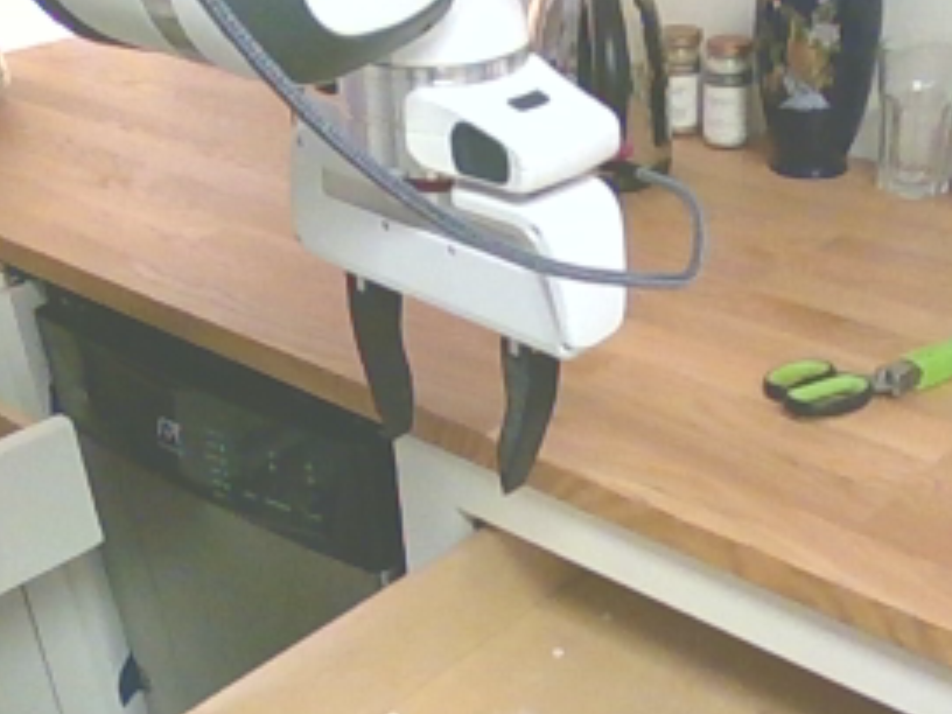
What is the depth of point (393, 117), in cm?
58.4
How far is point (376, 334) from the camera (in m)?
0.712
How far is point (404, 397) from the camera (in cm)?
73.5
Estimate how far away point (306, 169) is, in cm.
67.8
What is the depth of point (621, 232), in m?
0.604
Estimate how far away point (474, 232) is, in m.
0.621
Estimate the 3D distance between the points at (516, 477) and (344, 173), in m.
0.174
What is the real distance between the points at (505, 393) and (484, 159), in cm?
13.0
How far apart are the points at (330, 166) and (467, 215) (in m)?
0.092
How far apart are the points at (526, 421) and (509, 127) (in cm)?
15.5
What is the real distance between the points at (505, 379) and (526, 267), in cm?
7.2
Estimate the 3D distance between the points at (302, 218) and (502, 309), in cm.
14.2
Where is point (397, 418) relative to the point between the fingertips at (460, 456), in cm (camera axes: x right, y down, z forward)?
-3.5, -2.1, 0.9
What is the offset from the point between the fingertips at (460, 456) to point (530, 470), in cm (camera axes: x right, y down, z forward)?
3.9, 0.8, -3.0
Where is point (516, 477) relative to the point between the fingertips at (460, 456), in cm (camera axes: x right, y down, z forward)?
3.2, 1.2, -3.8
